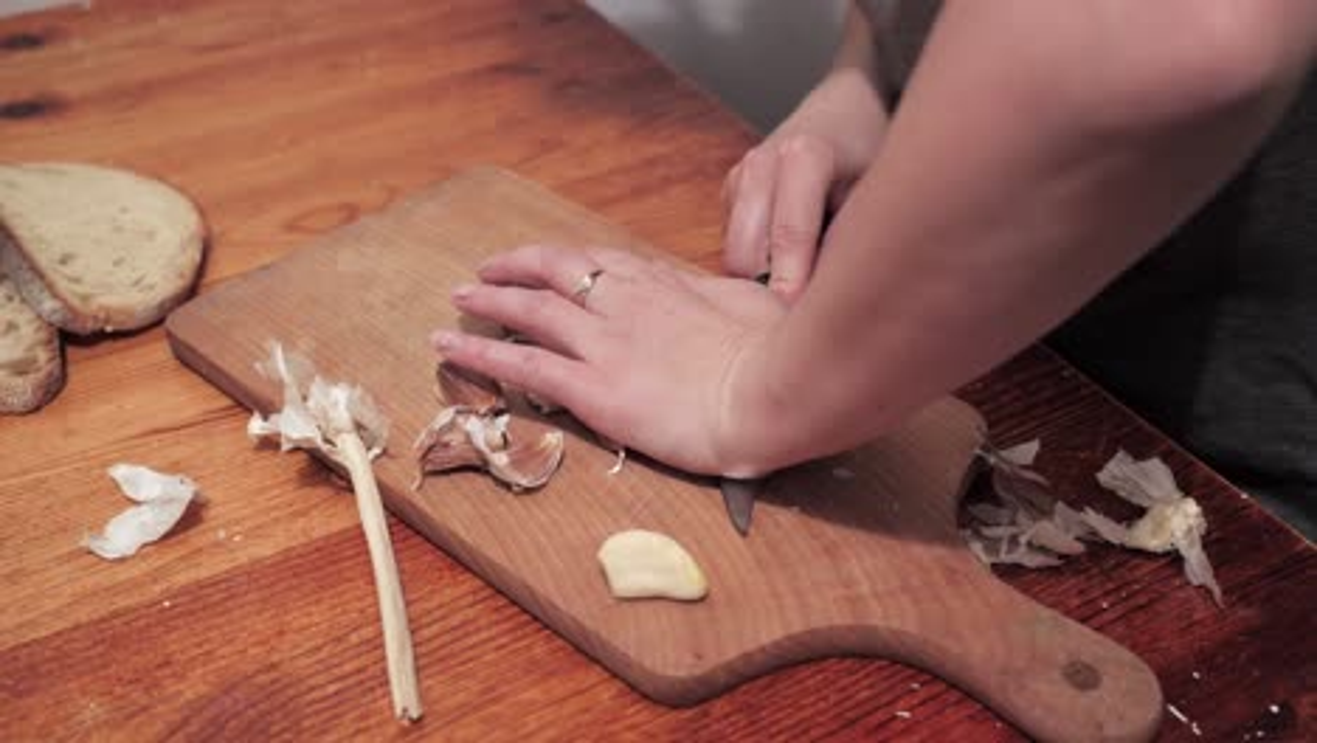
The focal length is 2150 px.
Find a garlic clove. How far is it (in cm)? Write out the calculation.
Location: (651, 567)
Edge pixels: (600, 553), (707, 586)
Span in the image = √((707 − 600)² + (586 − 553)²) = 112 px
Physical span ≈ 4.2 cm
Distance = focal length × physical span / span in the image = 2150 × 4.2 / 112 = 80.6 cm
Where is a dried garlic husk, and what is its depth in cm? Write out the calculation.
Location: (353, 451)
Edge pixels: (280, 344), (423, 713)
Span in the image = √((423 − 280)² + (713 − 344)²) = 396 px
Physical span ≈ 15.9 cm
Distance = focal length × physical span / span in the image = 2150 × 15.9 / 396 = 86.3 cm
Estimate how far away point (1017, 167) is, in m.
0.667
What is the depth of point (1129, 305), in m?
0.963
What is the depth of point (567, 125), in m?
1.101
